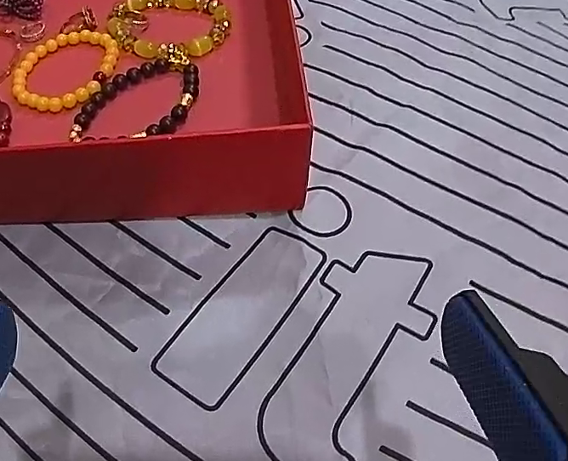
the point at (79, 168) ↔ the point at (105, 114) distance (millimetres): 75
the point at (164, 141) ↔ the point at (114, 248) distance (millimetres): 58
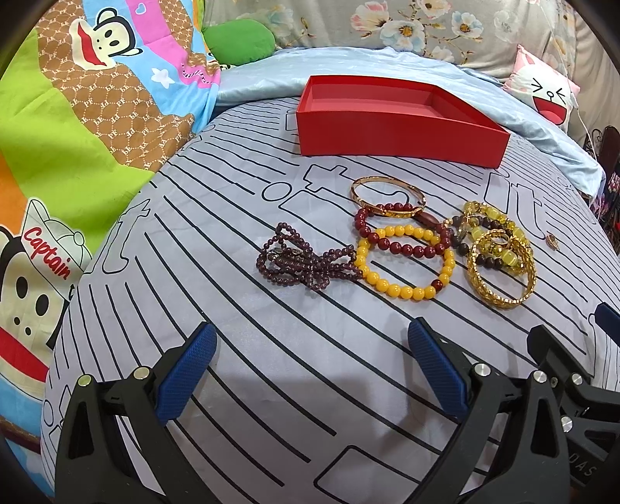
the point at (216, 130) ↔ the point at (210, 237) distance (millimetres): 240
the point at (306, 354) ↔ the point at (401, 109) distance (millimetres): 396
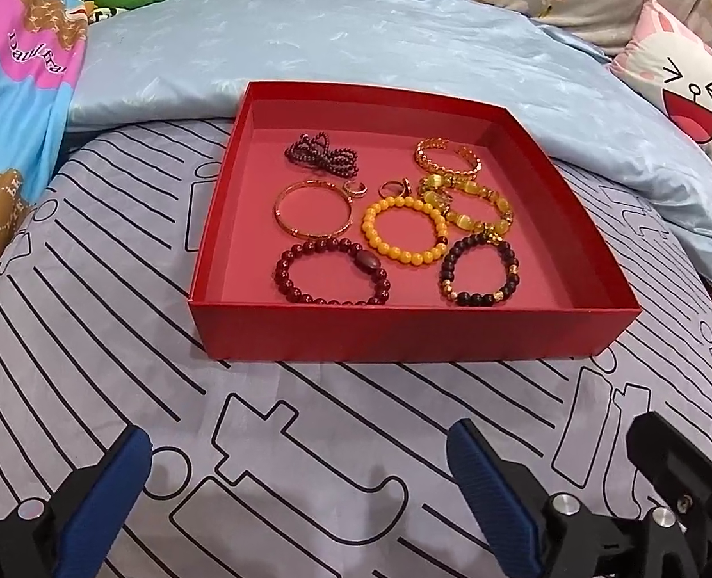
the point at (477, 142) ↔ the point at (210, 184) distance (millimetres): 255
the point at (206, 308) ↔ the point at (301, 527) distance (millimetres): 102
